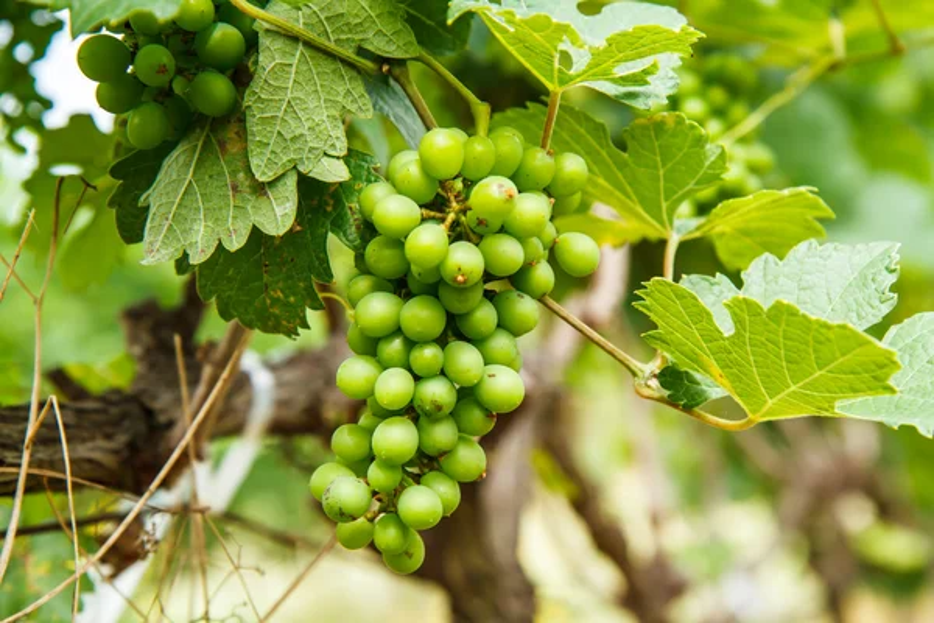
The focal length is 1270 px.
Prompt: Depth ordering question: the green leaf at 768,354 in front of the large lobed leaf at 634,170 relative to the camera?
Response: Yes.

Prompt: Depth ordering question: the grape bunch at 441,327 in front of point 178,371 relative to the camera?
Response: Yes.

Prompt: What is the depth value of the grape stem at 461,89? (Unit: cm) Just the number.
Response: 44.8

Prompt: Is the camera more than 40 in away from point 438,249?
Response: No.

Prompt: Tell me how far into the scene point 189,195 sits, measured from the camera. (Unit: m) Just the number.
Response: 0.436

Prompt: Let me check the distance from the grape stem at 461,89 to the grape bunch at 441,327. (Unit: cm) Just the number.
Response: 8.9

